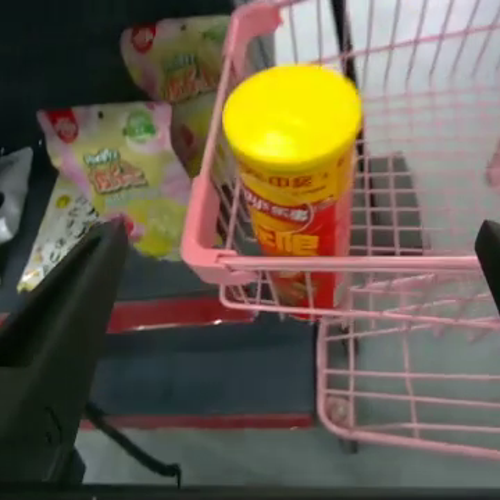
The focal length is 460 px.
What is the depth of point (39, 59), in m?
0.608
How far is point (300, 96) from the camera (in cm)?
22.3
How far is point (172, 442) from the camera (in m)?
0.960
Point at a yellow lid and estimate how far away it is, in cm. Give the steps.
Pixel: (292, 110)
Endpoints: (222, 118), (361, 118)
Size in the image = 361 - 222 = 139 px
Actual size ~ 6.7 cm
Distance = focal length * actual size / size in the image = 460 * 6.7 / 139 = 22.2 cm
